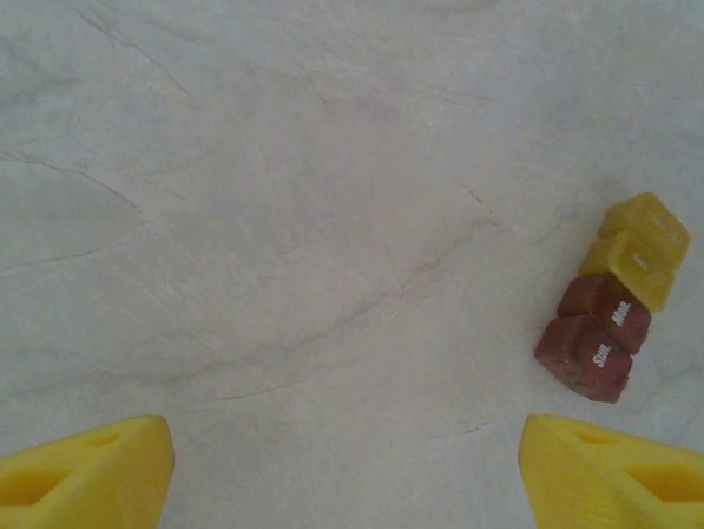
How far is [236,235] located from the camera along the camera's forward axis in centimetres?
19.2

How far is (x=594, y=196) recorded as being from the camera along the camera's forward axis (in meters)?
0.275

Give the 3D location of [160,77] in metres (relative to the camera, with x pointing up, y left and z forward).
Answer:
(0.078, 0.080, 0.191)

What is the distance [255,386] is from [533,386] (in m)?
0.141

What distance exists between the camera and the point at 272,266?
19.6 centimetres

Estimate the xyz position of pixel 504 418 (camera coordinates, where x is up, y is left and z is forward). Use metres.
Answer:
(-0.075, -0.074, 0.226)

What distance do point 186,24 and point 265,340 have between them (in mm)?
141

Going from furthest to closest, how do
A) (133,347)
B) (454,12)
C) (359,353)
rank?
(454,12) > (359,353) > (133,347)

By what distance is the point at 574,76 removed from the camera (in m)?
0.286

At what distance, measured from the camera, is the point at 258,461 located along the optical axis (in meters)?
0.181

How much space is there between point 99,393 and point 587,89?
12.19 inches

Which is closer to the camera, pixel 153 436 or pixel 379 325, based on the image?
pixel 153 436

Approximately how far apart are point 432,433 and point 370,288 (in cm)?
7.2

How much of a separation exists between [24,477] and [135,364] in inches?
4.18

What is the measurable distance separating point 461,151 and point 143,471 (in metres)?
0.211

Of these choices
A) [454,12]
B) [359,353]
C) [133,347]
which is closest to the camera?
[133,347]

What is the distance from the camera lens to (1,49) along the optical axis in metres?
0.171

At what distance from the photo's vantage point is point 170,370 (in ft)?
0.573

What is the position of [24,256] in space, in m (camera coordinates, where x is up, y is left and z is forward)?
(0.003, 0.118, 0.162)

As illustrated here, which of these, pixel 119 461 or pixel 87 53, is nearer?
pixel 119 461

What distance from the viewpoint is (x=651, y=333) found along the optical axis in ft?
0.897

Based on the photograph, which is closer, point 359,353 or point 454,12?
point 359,353

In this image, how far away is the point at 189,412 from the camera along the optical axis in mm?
175
